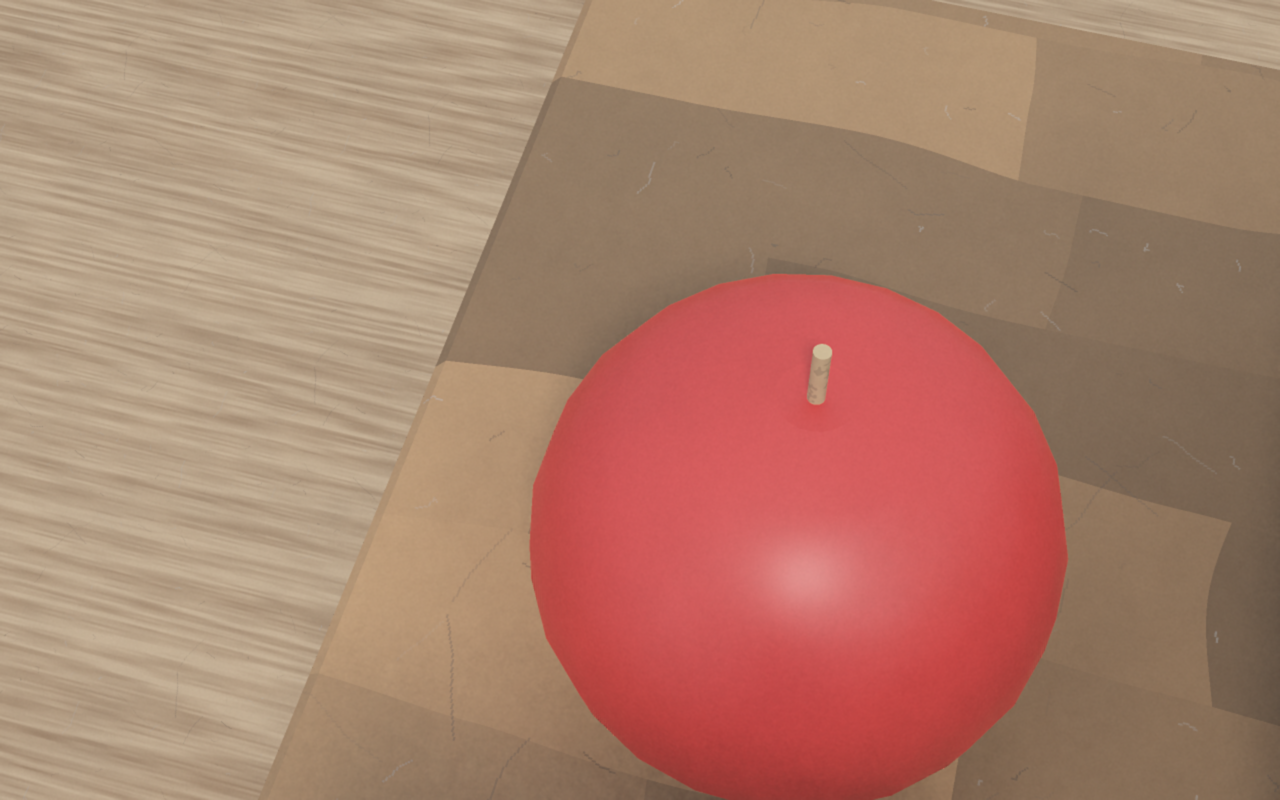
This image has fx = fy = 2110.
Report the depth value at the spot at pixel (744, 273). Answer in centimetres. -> 38.8 cm.
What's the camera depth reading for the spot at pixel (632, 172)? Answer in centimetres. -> 40.2 cm.
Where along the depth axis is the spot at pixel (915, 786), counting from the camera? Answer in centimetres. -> 32.9 cm.
